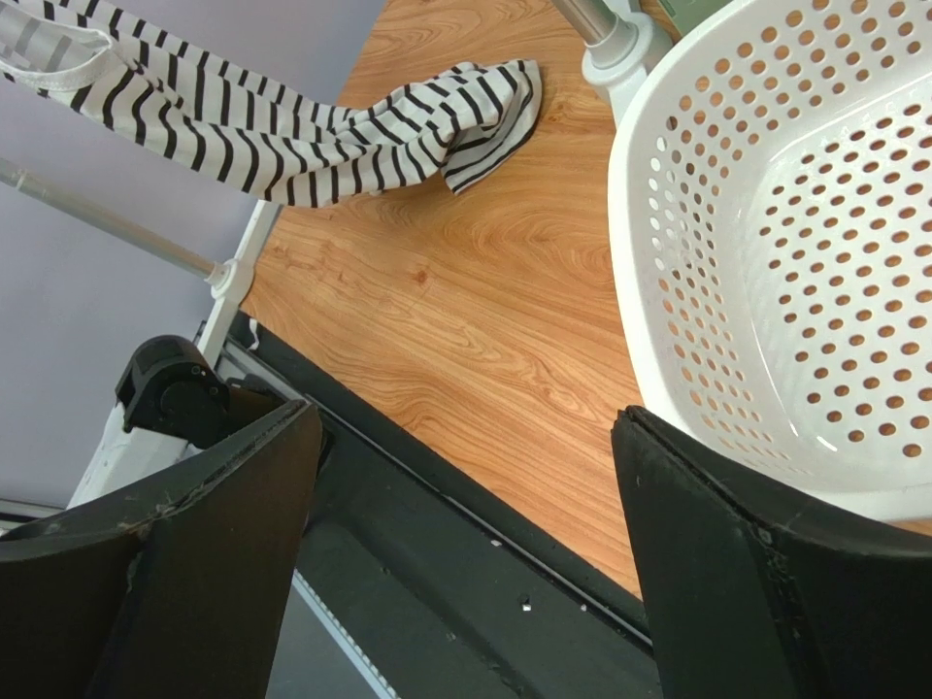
Must the end effector translate rightward to align with the white perforated basket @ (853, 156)? True or false?
True
how far till the fingertips are even with the white perforated basket
Around 7.5 in forward.
